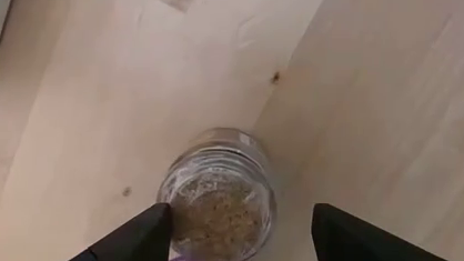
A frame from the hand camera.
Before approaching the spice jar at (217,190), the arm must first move 0.3 inches to the left and 0.4 inches up.
